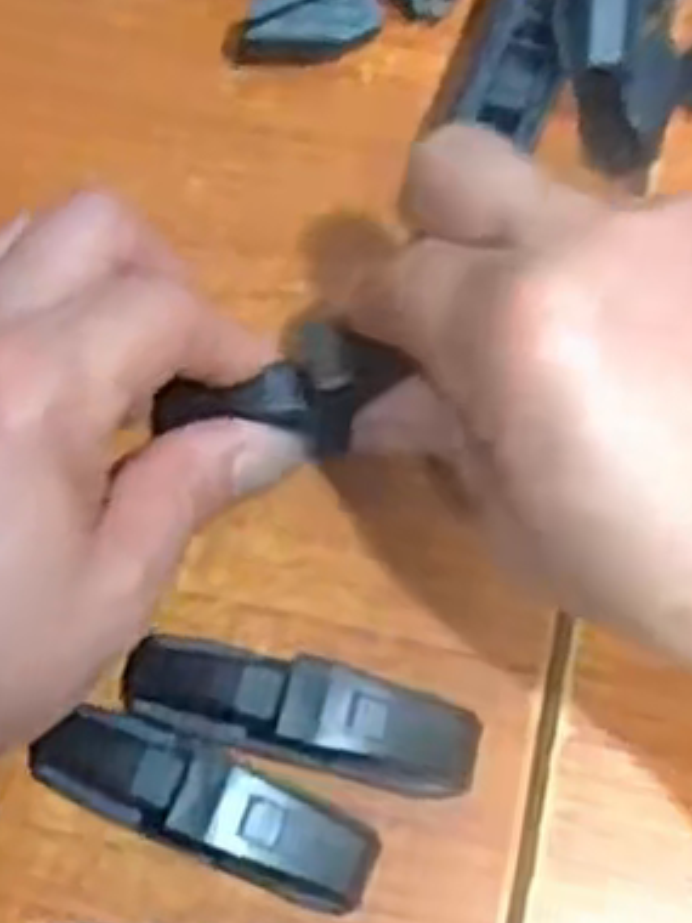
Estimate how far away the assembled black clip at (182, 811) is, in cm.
33.5
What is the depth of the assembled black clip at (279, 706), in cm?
34.1
